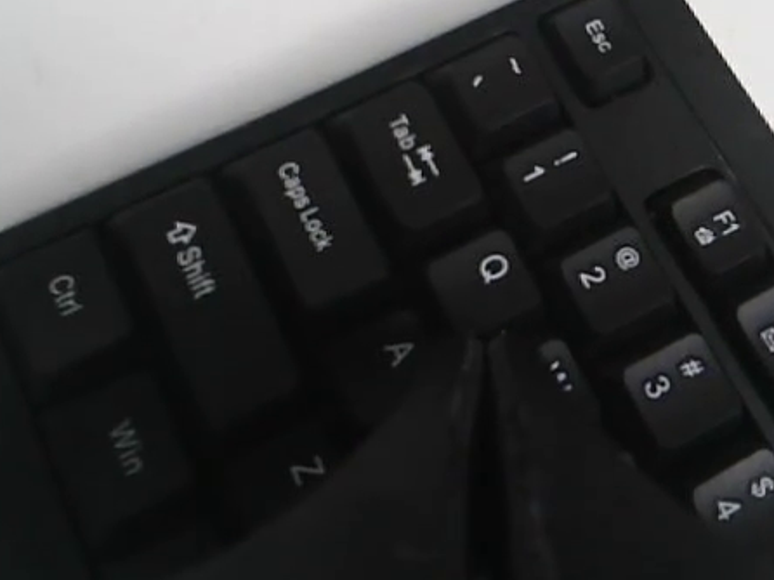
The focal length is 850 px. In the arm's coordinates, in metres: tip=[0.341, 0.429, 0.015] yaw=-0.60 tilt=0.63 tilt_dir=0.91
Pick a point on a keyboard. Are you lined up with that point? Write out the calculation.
Keyboard: at (155, 362)
Spot straight below the gripper: (470, 441)
Gap right in the image ~ -0.048 m
Gap up in the image ~ 0.011 m
Image right, in the arm's axes = (cos(yaw), sin(yaw)) = (cos(-0.60), sin(-0.60)) = (0.825, -0.565)
Image up, in the arm's axes = (-sin(yaw), cos(yaw)) = (0.565, 0.825)
Move = gap right * image right + gap up * image up = -0.048 * (0.825, -0.565) + 0.011 * (0.565, 0.825) = (-0.033, 0.036) m
New position = tip + move = (0.341, 0.429) + (-0.033, 0.036) = (0.308, 0.465) m
Length of the move = sqrt((-0.033)**2 + 0.036**2) = 0.049 m
Lined up (within 0.02 m)? 0.049 >= 0.02, so no
